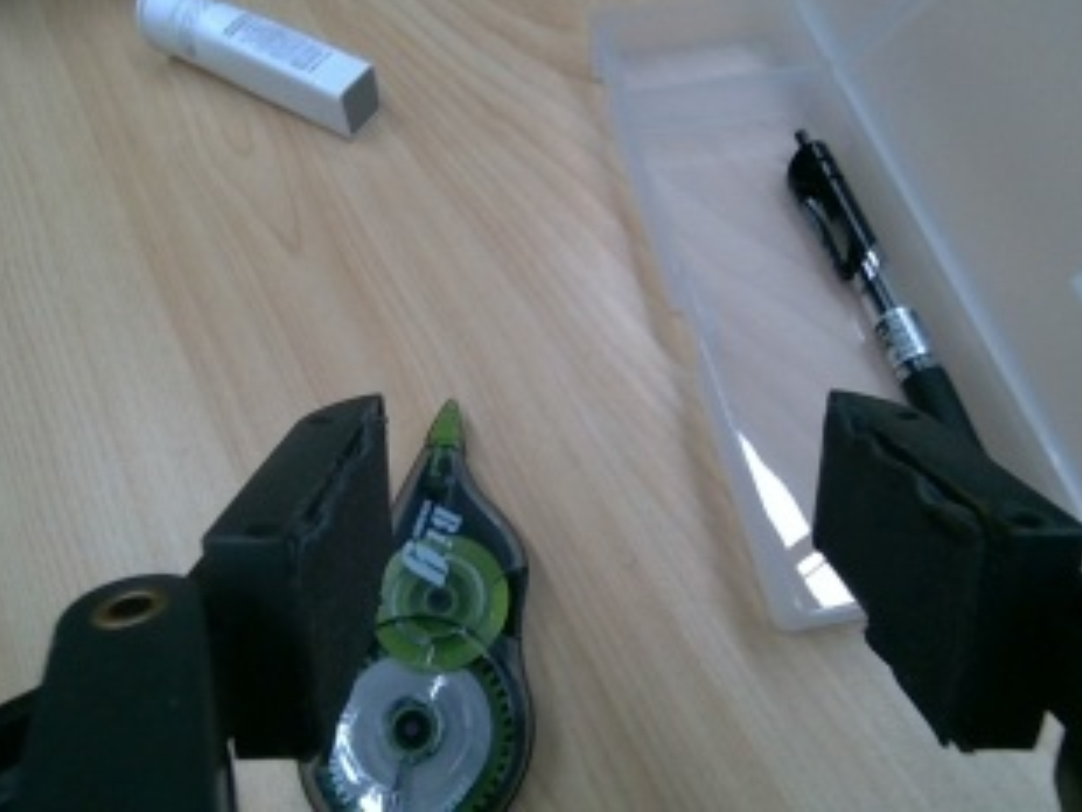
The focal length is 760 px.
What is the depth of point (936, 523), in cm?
7.5
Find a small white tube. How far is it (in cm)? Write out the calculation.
Location: (260, 54)
Endpoints: (243, 85), (272, 21)
Span in pixels = sqrt((272 - 243)**2 + (85 - 21)**2) = 70 px
Actual span ~ 2.3 cm
Depth = focal length * actual span / span in pixels = 760 * 2.3 / 70 = 25.0 cm
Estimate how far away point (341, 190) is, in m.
0.249
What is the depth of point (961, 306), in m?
0.225
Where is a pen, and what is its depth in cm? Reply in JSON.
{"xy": [817, 183], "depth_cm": 23.7}
